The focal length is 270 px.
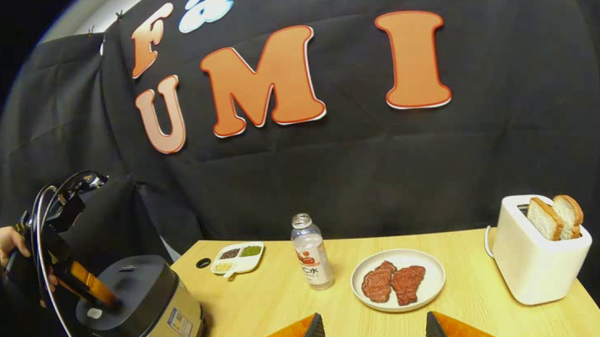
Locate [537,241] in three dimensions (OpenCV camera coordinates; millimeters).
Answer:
(343, 115, 253)

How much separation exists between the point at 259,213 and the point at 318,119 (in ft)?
1.315

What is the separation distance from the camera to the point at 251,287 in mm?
588

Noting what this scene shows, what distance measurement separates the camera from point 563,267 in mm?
217

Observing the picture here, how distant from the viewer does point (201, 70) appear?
75.2 centimetres

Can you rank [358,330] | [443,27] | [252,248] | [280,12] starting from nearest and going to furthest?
[358,330]
[443,27]
[280,12]
[252,248]

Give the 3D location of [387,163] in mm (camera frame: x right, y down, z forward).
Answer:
(223, -17, 651)

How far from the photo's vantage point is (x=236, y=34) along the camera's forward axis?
0.669 meters

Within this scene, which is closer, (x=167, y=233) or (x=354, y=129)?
(x=354, y=129)

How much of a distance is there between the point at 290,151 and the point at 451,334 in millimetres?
677

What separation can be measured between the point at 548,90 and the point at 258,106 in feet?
2.577

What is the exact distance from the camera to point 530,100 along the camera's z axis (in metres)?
0.450

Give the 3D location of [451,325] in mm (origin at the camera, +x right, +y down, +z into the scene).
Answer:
(73, 91, 94)

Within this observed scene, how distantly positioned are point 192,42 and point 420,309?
1.042 metres

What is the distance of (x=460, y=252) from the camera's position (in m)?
0.499

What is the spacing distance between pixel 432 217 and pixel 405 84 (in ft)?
1.372

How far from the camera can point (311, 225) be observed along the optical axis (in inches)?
20.30

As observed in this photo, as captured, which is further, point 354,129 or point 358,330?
point 354,129

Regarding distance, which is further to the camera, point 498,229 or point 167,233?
point 167,233

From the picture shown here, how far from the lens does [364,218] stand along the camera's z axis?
2.380 ft

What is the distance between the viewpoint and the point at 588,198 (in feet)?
1.356

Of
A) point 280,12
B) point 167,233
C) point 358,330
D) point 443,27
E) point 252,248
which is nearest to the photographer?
point 358,330

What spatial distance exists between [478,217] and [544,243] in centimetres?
37.9
